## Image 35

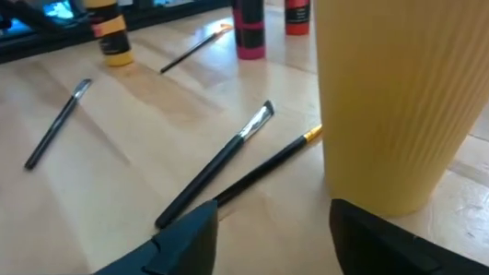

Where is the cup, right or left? right
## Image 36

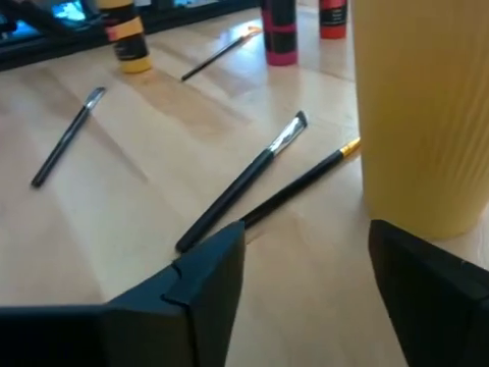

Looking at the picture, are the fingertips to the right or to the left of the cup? left
